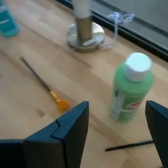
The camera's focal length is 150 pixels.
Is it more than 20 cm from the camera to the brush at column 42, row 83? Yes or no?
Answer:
Yes.
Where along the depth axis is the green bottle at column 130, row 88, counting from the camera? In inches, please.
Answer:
About 7 in.
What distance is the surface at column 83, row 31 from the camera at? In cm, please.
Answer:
About 36 cm.
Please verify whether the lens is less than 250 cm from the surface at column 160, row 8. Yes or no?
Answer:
Yes.
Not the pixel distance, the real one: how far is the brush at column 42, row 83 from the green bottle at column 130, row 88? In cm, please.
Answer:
About 23 cm.
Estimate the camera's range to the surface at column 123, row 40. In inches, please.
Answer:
About 15 in.
